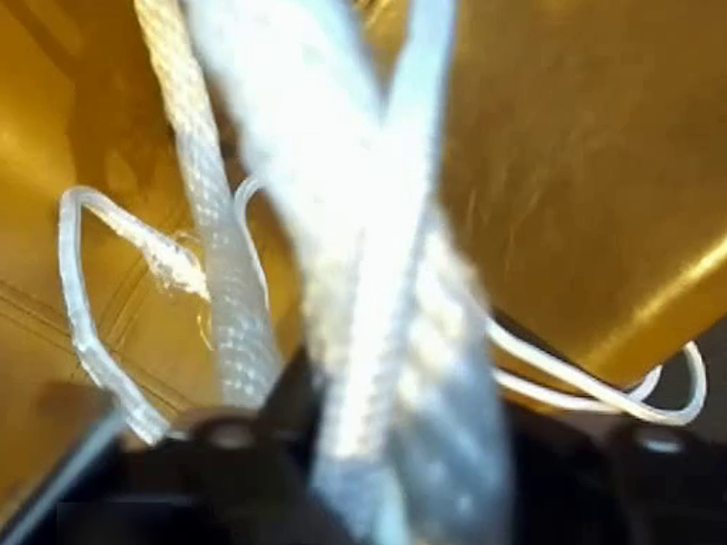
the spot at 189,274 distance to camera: 45.8 cm
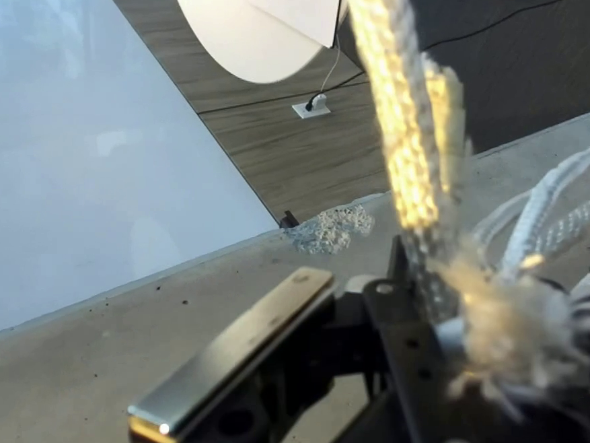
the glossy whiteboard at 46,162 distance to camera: 164.7 cm
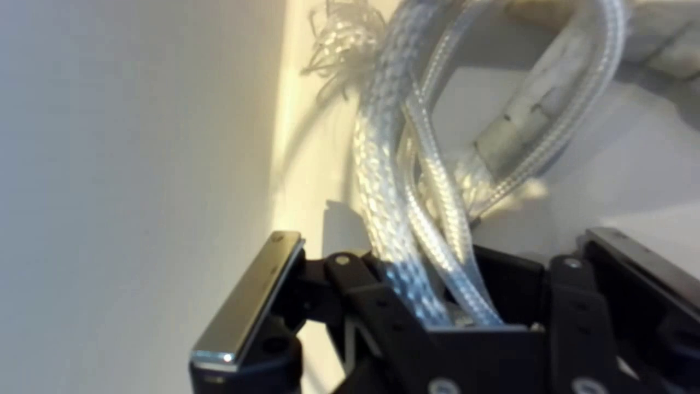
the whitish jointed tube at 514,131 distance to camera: 13.8 cm
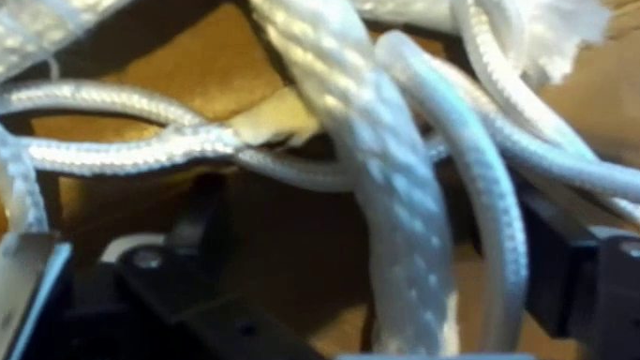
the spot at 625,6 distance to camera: 16.8 cm
